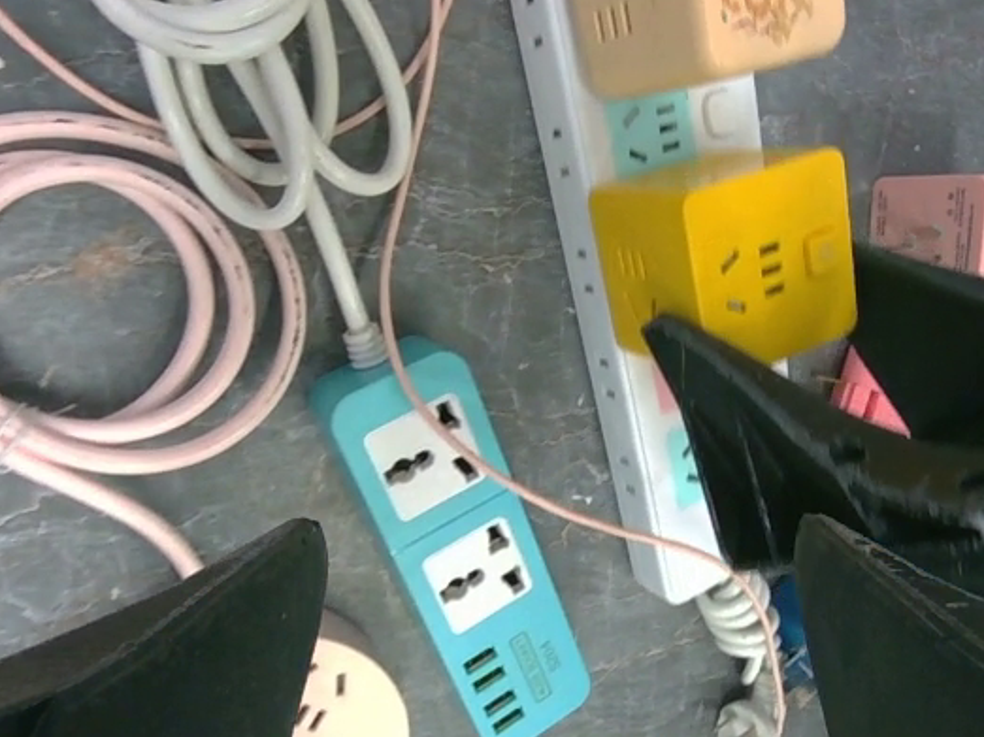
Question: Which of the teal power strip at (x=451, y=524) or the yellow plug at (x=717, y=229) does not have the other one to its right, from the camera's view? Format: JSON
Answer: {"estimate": "the yellow plug"}

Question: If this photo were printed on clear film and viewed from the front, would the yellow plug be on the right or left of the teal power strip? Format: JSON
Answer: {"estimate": "right"}

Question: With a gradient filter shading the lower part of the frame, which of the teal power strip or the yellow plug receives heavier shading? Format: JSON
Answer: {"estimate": "the teal power strip"}

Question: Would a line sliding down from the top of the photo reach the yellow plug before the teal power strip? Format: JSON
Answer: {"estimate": "yes"}

